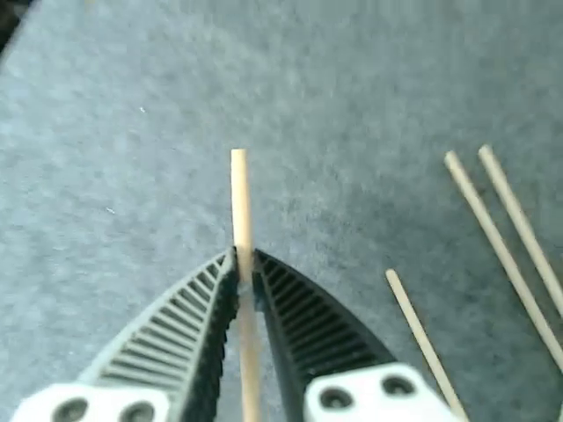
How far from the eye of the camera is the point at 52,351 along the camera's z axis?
9.67 inches

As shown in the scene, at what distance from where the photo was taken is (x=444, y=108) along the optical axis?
0.770 feet

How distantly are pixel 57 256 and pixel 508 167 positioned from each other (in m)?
0.279

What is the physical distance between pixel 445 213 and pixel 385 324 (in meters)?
0.071

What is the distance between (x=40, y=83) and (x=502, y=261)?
315 millimetres

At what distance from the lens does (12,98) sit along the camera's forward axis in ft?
0.910

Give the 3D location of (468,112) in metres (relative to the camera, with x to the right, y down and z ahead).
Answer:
(0.110, -0.058, 0.233)

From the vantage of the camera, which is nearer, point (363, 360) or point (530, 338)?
point (363, 360)

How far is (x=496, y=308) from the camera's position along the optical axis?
21.6cm

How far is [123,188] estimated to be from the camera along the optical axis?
0.256m

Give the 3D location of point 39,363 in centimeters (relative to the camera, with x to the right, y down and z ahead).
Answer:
(-14.9, 9.4, 24.5)

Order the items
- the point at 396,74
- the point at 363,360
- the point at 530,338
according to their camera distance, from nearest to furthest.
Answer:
the point at 363,360, the point at 530,338, the point at 396,74

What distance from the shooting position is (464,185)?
0.225m

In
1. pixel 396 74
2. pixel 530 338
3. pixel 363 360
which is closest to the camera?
pixel 363 360

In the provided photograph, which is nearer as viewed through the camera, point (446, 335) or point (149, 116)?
point (446, 335)

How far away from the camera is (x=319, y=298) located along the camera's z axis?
108mm

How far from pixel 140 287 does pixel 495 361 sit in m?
0.206

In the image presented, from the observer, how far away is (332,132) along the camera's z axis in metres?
0.242

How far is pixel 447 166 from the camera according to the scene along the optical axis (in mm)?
230

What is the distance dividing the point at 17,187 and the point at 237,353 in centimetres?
18.5

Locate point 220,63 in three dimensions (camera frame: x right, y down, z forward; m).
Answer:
(-0.039, -0.097, 0.260)

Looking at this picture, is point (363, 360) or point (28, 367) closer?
point (363, 360)

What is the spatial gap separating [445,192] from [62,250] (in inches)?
9.39
